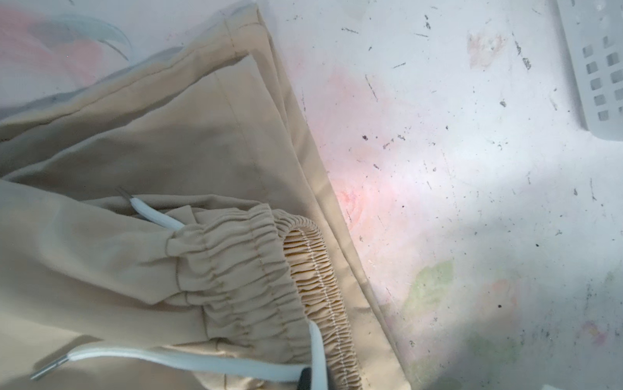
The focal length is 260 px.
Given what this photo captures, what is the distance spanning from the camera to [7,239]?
0.12m

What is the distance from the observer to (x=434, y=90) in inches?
7.56

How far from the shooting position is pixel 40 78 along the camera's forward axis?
16.4 centimetres

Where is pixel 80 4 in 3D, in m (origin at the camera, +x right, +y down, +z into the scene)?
(-0.135, -0.103, 0.167)

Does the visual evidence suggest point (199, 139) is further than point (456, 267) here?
No

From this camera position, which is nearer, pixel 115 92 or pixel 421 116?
pixel 115 92

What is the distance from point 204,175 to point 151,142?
0.03m

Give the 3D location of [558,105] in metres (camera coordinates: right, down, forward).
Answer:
(0.187, -0.062, 0.203)

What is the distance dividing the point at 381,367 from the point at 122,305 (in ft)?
0.58

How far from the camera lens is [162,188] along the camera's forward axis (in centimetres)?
16.2

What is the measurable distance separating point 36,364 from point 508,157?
1.067 feet

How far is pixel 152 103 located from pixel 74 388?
158mm

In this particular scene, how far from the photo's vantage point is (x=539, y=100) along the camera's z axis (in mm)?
201

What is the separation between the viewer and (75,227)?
0.420 feet

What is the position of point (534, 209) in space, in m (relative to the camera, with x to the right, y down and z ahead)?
(0.175, 0.011, 0.202)

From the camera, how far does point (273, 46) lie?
179mm

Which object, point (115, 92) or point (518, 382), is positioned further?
point (518, 382)

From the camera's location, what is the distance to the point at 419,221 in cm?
19.1

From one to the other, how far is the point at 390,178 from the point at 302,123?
7.2 cm

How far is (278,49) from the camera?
18.0 cm

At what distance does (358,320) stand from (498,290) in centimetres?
11.6
